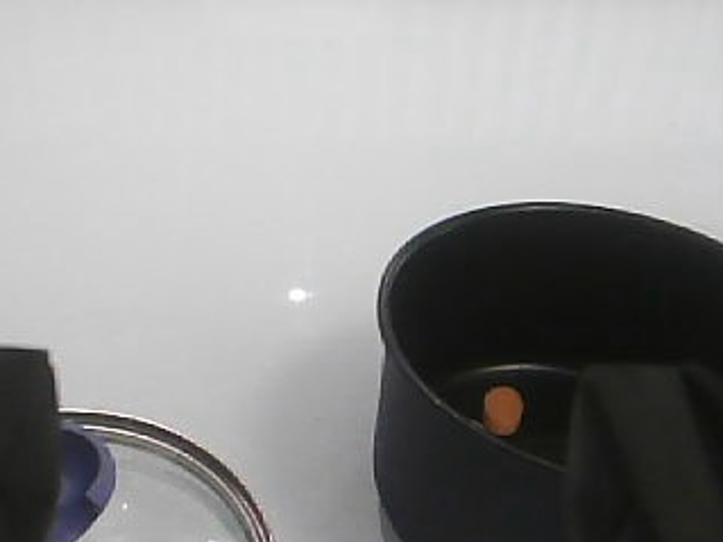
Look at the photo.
Looking through the camera, the spot at pixel <504, 447> is about 35 cm away.
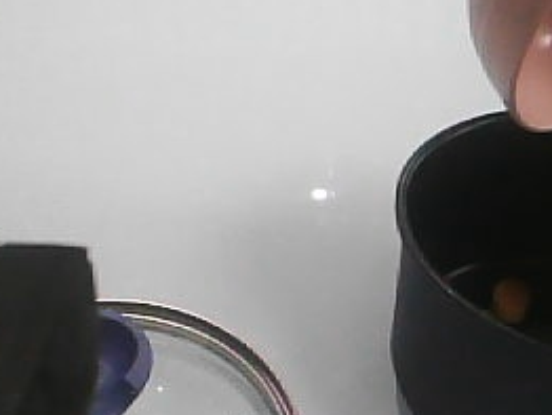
Looking through the camera, the spot at pixel <367, 405> is about 44 cm away.
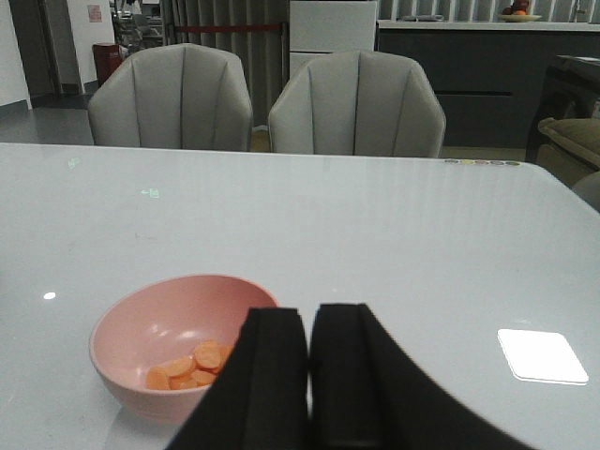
Looking through the camera, the spot at pixel <503, 167> is about 85 cm away.
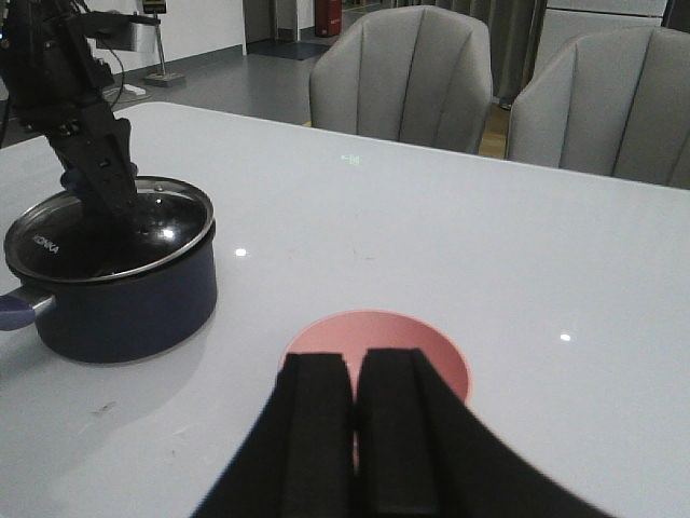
Looking through the camera, the spot at pixel <682, 104> is about 111 cm away.
